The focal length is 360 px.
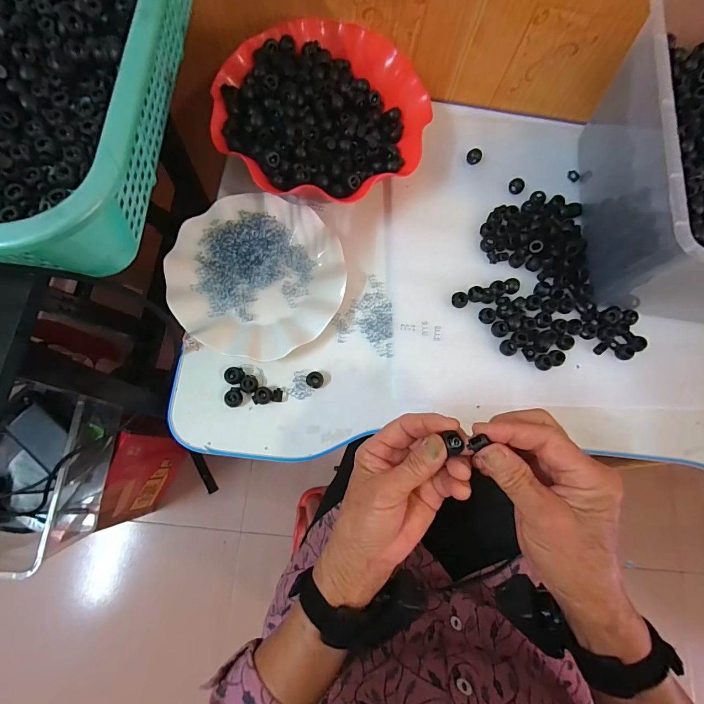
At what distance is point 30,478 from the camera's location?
2.004ft

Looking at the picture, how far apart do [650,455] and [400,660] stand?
1.098 feet

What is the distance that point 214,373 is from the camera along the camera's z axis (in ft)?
1.22

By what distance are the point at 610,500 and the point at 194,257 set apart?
41.7cm

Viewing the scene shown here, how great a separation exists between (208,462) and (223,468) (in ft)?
0.14

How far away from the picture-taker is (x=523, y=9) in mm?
404

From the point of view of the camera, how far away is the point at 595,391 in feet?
1.30

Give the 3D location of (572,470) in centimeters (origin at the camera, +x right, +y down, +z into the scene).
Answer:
(13.9, 7.5, 22.4)

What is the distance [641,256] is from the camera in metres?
0.34

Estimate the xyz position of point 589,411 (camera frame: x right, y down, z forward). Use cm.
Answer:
(25.5, 6.6, 38.5)

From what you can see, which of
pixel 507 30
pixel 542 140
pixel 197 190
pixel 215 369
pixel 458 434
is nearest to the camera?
pixel 458 434

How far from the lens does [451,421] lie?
0.854ft

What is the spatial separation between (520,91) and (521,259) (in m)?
0.24

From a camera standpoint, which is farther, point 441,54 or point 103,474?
point 103,474

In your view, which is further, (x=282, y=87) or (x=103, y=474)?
(x=103, y=474)

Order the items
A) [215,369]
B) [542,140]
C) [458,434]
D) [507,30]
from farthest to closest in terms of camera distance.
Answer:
[542,140] > [507,30] > [215,369] > [458,434]

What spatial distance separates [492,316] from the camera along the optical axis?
39.9cm

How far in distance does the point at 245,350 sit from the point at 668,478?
1332 mm

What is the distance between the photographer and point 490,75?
0.47 m

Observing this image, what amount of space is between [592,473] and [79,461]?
72.3cm

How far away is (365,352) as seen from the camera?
392mm

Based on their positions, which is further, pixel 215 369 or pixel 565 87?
pixel 565 87

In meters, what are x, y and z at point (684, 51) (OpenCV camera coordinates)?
(0.343, -0.309, 0.389)
